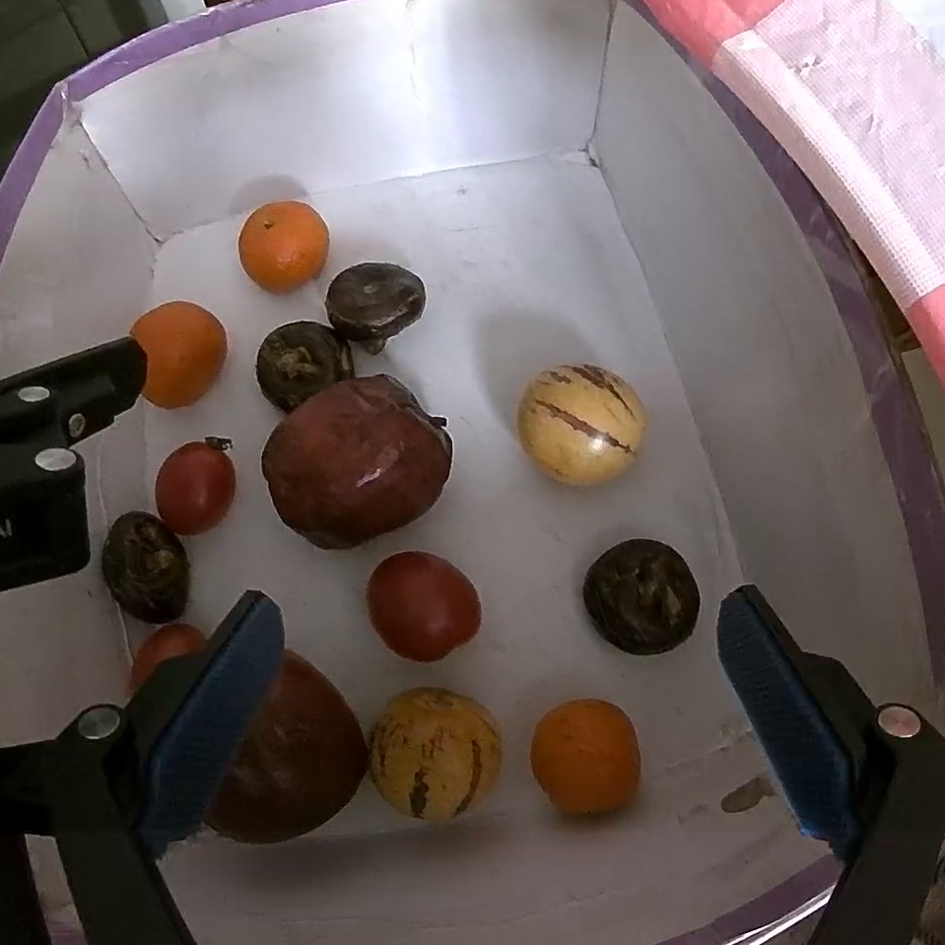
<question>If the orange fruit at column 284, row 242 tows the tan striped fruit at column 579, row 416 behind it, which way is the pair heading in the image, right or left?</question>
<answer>Left.</answer>
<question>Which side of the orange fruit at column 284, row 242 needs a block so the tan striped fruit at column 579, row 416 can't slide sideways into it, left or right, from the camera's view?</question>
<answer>Right.</answer>
